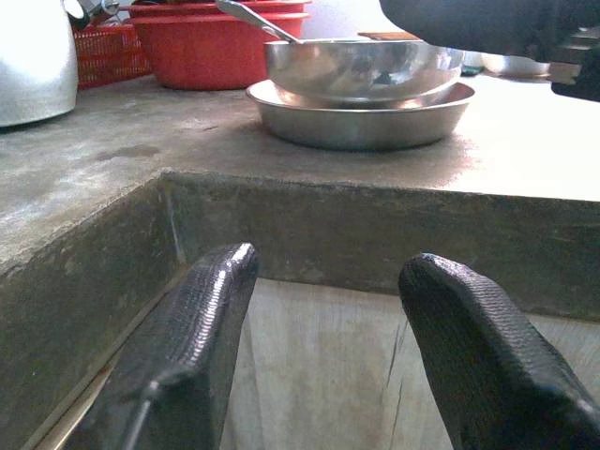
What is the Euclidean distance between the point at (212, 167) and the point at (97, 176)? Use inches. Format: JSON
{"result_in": 2.8}
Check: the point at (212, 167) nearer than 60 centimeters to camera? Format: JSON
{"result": true}
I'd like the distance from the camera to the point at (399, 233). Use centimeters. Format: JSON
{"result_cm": 22.0}
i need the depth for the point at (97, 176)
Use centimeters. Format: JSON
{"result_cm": 23.5}
